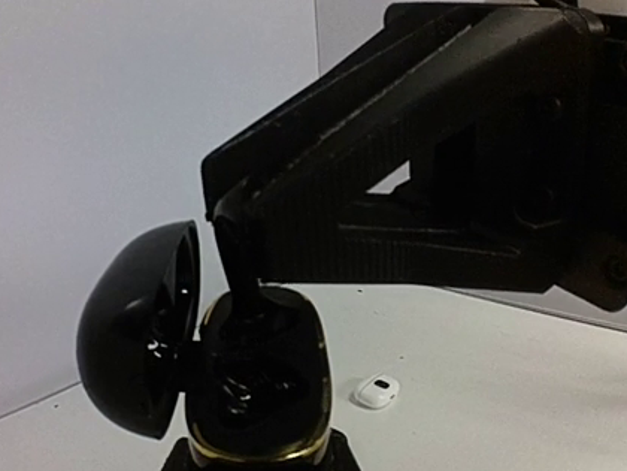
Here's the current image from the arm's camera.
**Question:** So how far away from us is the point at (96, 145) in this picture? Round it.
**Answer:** The depth is 61 centimeters.

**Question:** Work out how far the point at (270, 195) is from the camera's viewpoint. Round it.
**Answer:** Roughly 9 centimeters.

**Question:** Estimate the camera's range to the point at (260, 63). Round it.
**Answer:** Depth: 82 centimeters.

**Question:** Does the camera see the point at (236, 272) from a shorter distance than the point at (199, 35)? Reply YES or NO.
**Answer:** YES

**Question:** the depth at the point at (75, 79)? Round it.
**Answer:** About 56 centimeters.

